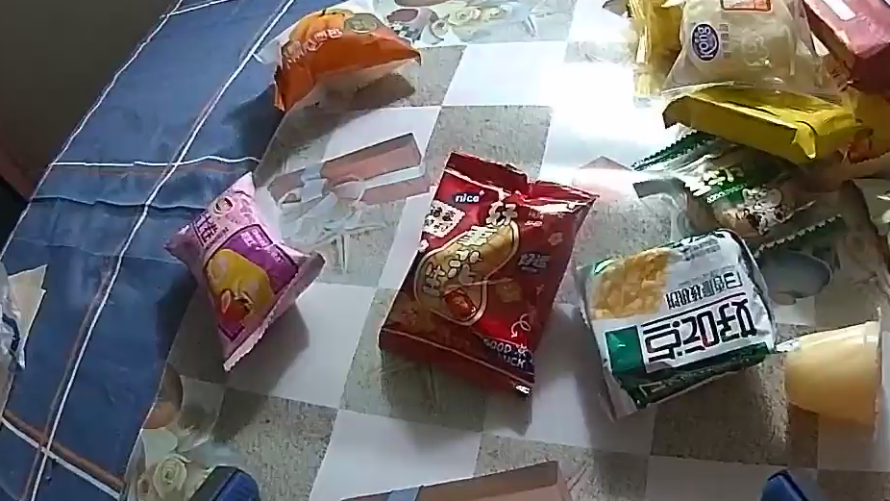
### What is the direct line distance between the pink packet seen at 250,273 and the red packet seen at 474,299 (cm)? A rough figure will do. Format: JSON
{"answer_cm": 11}

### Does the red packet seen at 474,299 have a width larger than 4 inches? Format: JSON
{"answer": false}

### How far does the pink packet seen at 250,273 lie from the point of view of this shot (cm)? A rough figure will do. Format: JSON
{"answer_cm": 25}

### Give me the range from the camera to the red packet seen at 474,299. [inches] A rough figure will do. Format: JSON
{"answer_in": 9}

